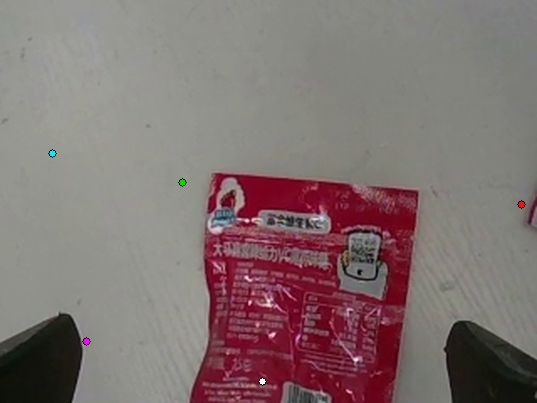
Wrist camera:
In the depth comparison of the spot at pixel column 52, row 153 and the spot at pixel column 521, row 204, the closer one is the spot at pixel column 521, row 204.
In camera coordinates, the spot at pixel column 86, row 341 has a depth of 295 millimeters.
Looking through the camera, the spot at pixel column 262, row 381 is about 270 millimeters away.
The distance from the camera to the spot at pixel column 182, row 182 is 301 millimeters.
